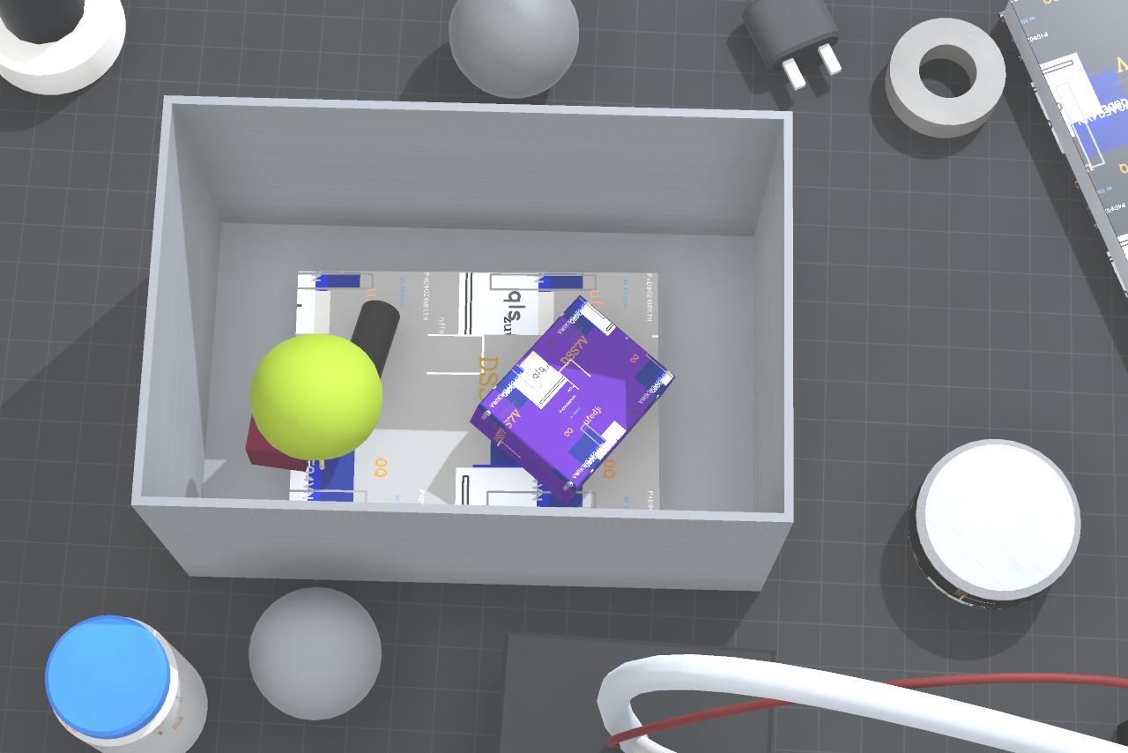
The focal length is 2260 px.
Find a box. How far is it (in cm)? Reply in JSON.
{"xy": [571, 398], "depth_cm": 115.5}
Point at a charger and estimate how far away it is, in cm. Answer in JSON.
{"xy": [792, 34], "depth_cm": 124.5}
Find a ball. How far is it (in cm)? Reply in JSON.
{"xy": [514, 43], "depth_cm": 119.8}
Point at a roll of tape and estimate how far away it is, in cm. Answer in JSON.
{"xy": [958, 49], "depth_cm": 125.2}
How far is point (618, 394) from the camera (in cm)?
116.1
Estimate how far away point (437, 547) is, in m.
1.097
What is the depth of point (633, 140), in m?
1.105
